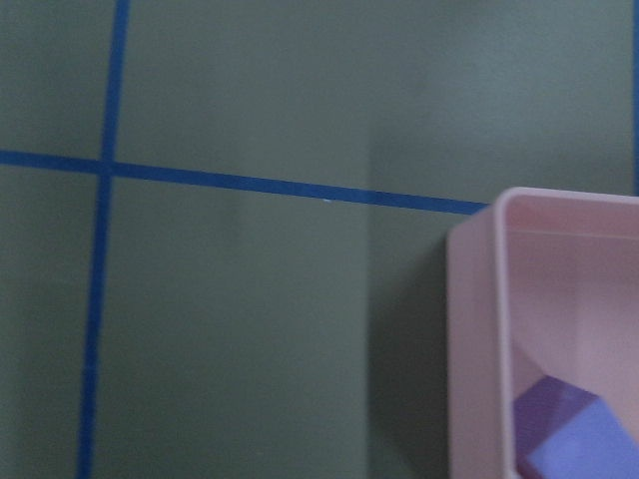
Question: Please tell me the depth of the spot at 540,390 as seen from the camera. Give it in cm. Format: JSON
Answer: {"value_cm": 33.0}

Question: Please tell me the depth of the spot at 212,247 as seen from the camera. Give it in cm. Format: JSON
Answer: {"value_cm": 33.5}

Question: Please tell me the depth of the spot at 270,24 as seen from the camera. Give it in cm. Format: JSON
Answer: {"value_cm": 34.5}

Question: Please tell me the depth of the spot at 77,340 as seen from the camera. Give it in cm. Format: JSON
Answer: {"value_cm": 32.7}

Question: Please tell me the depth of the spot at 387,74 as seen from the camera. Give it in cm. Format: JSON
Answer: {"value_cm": 34.7}

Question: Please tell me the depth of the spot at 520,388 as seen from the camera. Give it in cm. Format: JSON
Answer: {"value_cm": 33.4}

